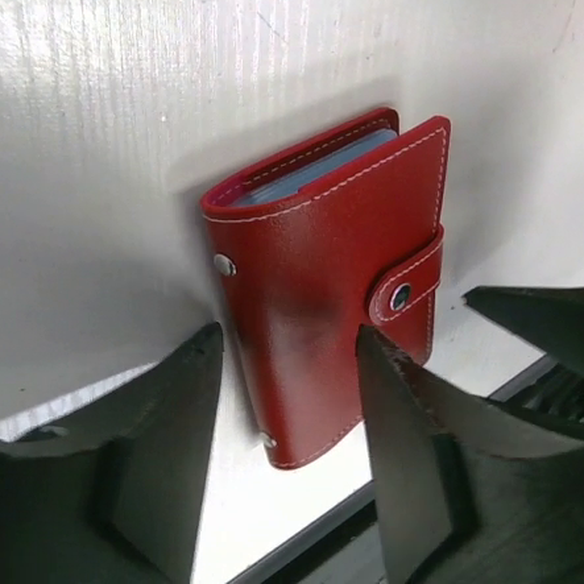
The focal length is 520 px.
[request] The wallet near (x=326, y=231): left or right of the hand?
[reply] I'm going with right.
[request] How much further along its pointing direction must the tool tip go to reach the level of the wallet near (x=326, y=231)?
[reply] 1.2 centimeters or so.
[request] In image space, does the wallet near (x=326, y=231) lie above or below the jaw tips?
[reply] In the picture, the wallet near (x=326, y=231) is above the jaw tips.
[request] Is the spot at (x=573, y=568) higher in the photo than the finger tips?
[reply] No.
